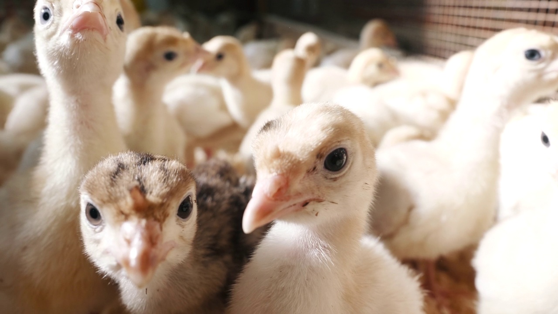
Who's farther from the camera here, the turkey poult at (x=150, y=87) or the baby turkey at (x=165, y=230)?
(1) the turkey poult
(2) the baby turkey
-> 1
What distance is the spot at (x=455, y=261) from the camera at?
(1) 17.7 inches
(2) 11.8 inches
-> 2
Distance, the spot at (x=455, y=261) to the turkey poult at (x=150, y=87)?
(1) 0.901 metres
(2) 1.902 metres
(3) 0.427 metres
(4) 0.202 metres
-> 4
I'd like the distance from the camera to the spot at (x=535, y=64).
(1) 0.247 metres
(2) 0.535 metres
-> 1
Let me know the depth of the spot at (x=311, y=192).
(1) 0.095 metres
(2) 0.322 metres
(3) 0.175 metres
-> 3
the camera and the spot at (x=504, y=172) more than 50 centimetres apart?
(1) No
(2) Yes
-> 1
